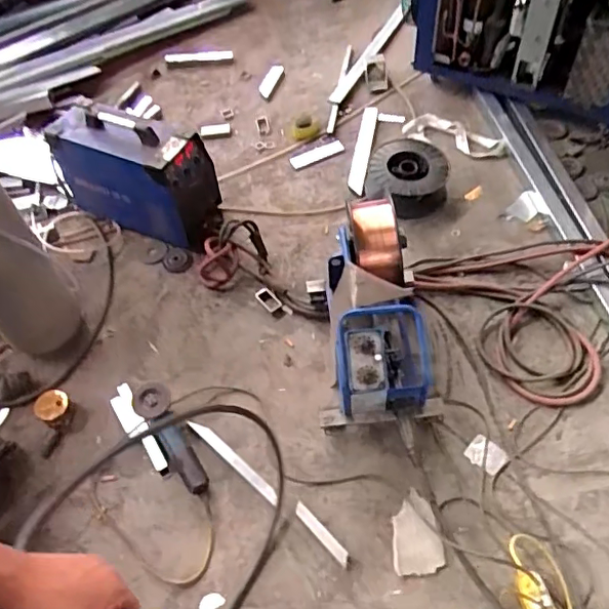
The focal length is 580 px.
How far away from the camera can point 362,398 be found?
1.255 meters

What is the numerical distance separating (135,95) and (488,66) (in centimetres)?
122.3

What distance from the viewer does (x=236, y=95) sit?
2.076 metres

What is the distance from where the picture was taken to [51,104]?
7.002 feet

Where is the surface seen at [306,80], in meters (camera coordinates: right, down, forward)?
(0.006, -0.843, 2.170)

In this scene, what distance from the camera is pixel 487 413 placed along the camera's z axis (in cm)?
141.6

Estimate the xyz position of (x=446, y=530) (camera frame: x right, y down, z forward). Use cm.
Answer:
(30.8, 49.0, 125.2)

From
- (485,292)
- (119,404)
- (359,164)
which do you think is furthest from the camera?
(359,164)

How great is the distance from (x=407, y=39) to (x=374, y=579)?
1.764 metres

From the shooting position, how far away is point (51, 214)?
1833mm

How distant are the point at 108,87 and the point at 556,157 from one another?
1654mm

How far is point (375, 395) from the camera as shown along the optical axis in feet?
4.086

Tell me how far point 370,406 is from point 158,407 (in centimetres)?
49.7

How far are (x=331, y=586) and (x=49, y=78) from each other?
2059 millimetres

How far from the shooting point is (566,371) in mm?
1475

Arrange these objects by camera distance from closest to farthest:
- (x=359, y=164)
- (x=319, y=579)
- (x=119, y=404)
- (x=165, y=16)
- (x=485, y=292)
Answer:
(x=319, y=579), (x=119, y=404), (x=485, y=292), (x=359, y=164), (x=165, y=16)

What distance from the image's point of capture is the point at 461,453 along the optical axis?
135.9cm

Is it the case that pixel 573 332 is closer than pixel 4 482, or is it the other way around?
pixel 4 482

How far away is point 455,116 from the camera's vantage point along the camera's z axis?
2015 mm

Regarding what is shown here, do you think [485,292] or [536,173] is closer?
[485,292]

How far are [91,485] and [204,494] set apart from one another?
0.269 metres

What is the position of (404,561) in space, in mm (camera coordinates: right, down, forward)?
(213, 548, 1232)

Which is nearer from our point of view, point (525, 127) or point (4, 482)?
point (4, 482)
